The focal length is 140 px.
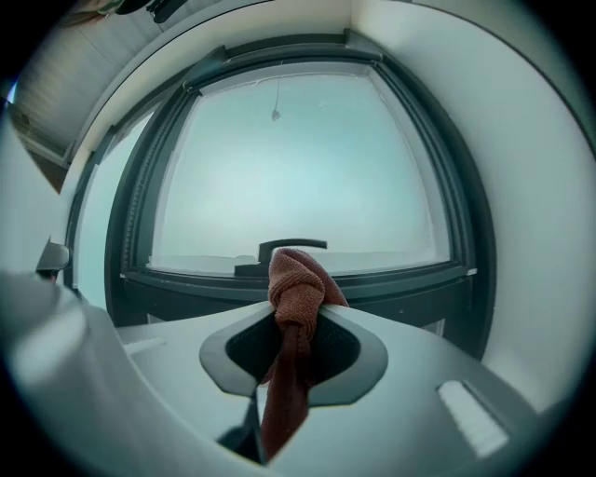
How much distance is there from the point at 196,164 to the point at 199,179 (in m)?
0.067

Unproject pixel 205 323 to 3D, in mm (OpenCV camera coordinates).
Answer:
(-48, 45, 57)

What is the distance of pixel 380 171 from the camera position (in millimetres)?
296

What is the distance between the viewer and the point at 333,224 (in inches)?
11.18

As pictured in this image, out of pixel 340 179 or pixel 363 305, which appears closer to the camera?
pixel 363 305

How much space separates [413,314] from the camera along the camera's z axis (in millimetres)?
180

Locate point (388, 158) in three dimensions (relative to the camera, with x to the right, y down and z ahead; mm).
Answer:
(233, -196, 300)

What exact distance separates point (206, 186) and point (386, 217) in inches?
17.74

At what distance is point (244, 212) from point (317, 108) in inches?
15.00

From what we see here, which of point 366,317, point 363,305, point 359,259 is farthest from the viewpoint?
point 359,259

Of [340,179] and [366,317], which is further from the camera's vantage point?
[340,179]

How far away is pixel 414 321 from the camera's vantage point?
0.582 feet

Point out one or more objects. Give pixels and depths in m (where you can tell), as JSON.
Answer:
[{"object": "window handle", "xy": [267, 250]}, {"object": "cloth", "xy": [295, 285], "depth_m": 0.087}]

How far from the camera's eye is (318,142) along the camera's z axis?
1.047 ft

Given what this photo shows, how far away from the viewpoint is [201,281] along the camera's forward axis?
218 mm

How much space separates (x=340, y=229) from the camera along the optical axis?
282 mm

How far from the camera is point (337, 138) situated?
31.8 cm

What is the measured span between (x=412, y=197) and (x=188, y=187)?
0.593 metres
